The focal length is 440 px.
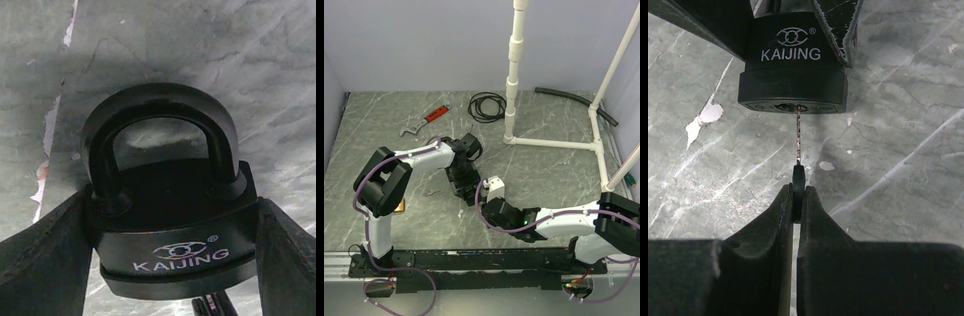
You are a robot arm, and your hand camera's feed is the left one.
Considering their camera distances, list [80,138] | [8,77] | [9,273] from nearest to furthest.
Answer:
[9,273] → [8,77] → [80,138]

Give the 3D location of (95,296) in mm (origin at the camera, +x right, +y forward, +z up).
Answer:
(-31, 227, -70)

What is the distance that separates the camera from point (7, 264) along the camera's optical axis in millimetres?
90

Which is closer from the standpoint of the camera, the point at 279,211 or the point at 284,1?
the point at 284,1

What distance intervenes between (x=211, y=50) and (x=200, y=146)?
3.8 cm

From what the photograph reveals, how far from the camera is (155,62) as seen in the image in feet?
0.357

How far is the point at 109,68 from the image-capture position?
0.356ft

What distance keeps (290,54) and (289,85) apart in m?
0.012

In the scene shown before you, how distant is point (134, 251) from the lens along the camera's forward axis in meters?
0.135

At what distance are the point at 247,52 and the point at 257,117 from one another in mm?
27

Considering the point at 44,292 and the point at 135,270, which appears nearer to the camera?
the point at 44,292

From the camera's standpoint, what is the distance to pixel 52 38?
10.0 cm

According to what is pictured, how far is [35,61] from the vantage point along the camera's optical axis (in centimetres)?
10.5

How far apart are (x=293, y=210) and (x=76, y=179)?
9.3cm

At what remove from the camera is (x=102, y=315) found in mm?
253

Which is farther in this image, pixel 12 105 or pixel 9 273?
pixel 12 105

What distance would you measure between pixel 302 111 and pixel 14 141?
0.085 meters

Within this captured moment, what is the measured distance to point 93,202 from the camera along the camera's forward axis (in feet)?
0.435

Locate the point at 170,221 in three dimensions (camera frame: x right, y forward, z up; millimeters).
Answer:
(4, 127, -18)

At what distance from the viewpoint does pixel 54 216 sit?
0.121 meters

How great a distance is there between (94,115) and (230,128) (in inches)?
1.44

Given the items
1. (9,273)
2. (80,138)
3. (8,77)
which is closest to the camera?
(9,273)

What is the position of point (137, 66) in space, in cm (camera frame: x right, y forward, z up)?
(-0.5, 10.9, 2.3)
